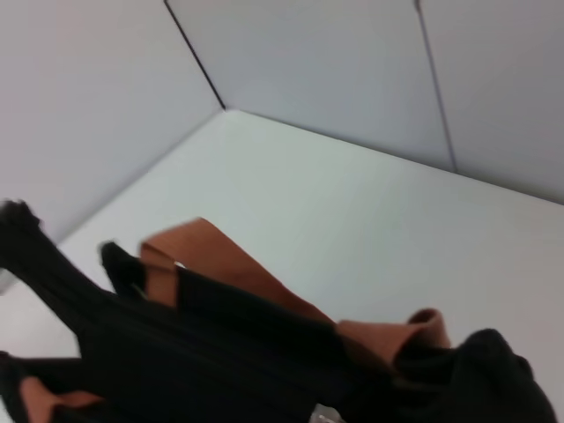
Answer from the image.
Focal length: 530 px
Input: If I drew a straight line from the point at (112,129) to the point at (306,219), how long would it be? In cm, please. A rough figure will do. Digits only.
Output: 33
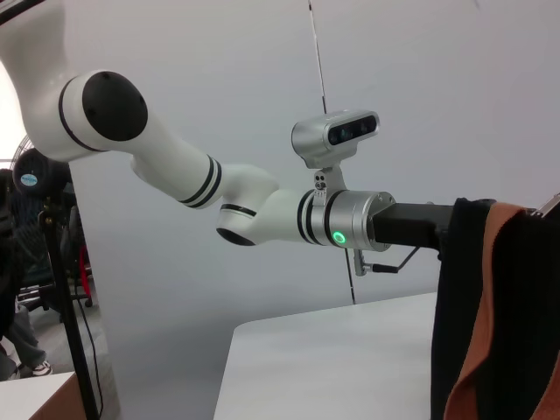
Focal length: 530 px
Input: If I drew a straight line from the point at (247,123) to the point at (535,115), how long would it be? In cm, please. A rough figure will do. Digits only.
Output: 42
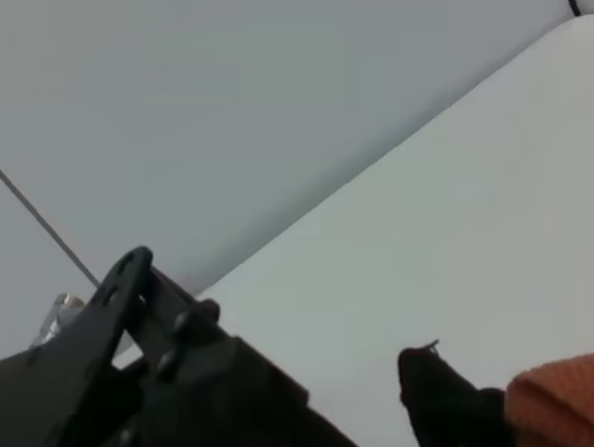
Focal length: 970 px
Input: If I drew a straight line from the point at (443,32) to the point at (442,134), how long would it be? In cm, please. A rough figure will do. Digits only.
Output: 8
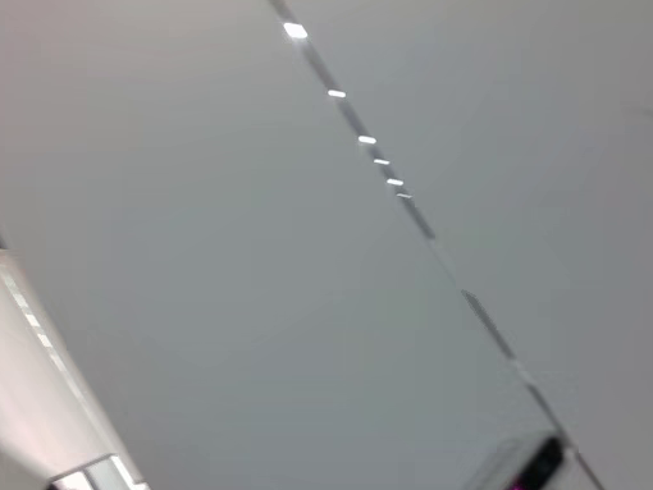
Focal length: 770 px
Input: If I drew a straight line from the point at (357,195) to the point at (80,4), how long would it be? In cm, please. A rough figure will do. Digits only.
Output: 35
